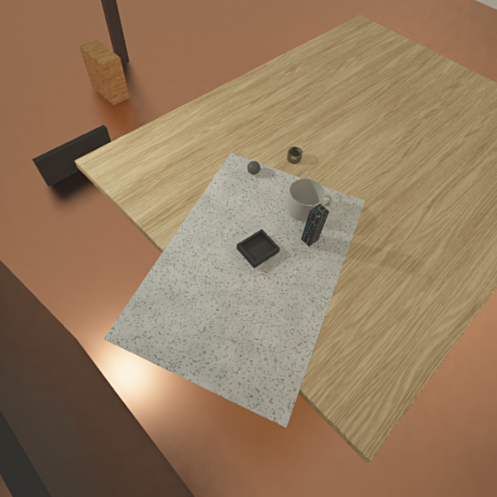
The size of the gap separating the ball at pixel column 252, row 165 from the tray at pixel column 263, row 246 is 20 cm.
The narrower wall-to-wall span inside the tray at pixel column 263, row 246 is 6 cm.
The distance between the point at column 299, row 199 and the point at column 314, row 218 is 19 cm.
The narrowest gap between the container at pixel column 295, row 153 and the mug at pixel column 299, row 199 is 13 cm.
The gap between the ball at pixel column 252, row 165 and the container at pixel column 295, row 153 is 10 cm.
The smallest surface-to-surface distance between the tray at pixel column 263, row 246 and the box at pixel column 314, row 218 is 7 cm.
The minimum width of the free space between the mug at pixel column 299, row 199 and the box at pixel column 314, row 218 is 3 cm.
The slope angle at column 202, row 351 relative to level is 0°.
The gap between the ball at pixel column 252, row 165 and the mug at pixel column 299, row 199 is 13 cm.
